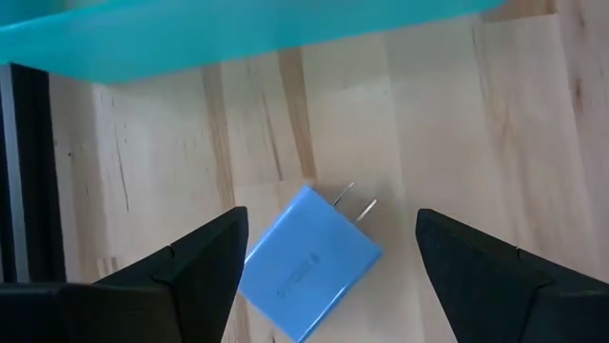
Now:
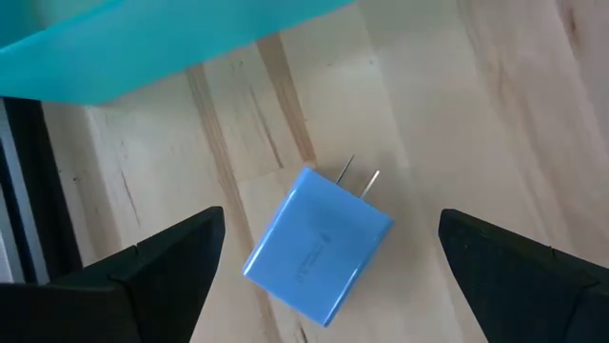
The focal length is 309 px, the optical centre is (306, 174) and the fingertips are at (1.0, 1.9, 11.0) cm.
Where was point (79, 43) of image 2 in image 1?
[100, 29]
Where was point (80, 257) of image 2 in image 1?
[62, 237]
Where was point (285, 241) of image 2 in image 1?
[275, 255]
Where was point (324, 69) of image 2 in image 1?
[337, 90]
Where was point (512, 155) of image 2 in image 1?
[503, 203]
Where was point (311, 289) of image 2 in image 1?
[293, 304]
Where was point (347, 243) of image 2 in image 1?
[335, 266]
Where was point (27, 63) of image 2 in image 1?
[43, 39]
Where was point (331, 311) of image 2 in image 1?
[309, 328]
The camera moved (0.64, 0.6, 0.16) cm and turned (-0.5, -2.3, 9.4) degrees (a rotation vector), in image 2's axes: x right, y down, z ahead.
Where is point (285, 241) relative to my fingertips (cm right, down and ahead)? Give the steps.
Same point in image 1: (275, 255)
Lens distortion: small
Corrected for the turn = (275, 255) rotated by (0.5, 2.3, -9.4) degrees = (301, 255)
Disparity in x = 301 - 285 = 16 px
Pixels from centre = 301 - 306 = -5 px
Depth = (focal length * move right - pixels from centre * move ahead) / disparity = (309 * 0.64 - (-5) * 0.16) / 16 = (197.76 - (-0.8)) / 16 = 198.56 / 16 = 12.4 cm
Right of the camera = (x - centre x) * depth / focal length = (285 - 306) * 12.4 / 309 = -0.8 cm
Down from the camera = (y - centre y) * depth / focal length = (241 - 174) * 12.4 / 309 = 2.7 cm
Offset = (right, down, depth) - fingertips = (-0.8, 2.7, 12.4) - (1.0, 1.9, 11.0) = (-1.8, 0.8, 1.4) cm
Is that point where the fingertips would close? maybe
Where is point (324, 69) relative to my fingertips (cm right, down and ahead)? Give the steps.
Same point in image 1: (337, 90)
Lens distortion: small
Corrected for the turn = (337, 90) rotated by (0.5, 2.3, -9.4) degrees = (335, 82)
Disparity in y = 82 - 69 = 13 px
Pixels from centre = 82 - 174 = -92 px
Depth = (focal length * move down - pixels from centre * move ahead) / disparity = (309 * 0.6 - (-92) * 0.16) / 13 = (185.4 - (-14.72)) / 13 = 200.12 / 13 = 15.4 cm
Right of the camera = (x - centre x) * depth / focal length = (324 - 306) * 15.4 / 309 = 0.9 cm
Down from the camera = (y - centre y) * depth / focal length = (69 - 174) * 15.4 / 309 = -5.2 cm
Offset = (right, down, depth) - fingertips = (0.9, -5.2, 15.4) - (1.0, 1.9, 11.0) = (-0.1, -7.1, 4.4) cm
Is that point where the fingertips would close? no
